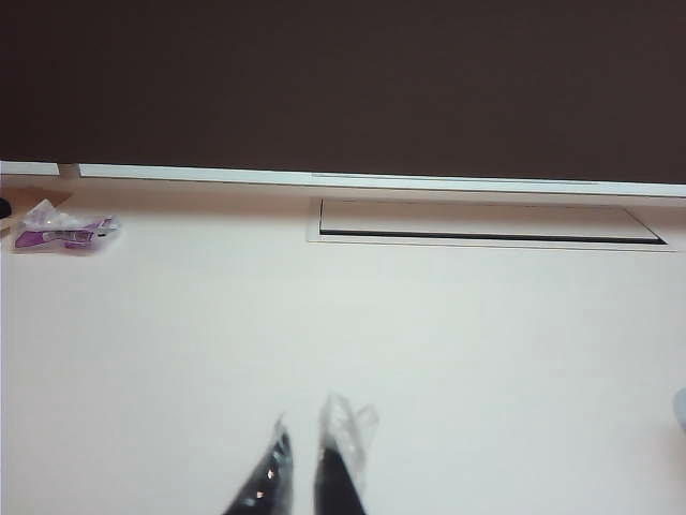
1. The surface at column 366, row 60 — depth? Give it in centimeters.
54.5
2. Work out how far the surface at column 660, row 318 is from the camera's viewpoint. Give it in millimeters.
410
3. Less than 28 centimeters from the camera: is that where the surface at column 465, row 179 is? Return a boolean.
False
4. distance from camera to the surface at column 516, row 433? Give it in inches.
11.7
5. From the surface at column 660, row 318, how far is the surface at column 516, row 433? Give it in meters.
0.203
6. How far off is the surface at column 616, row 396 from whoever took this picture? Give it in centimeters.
32.8
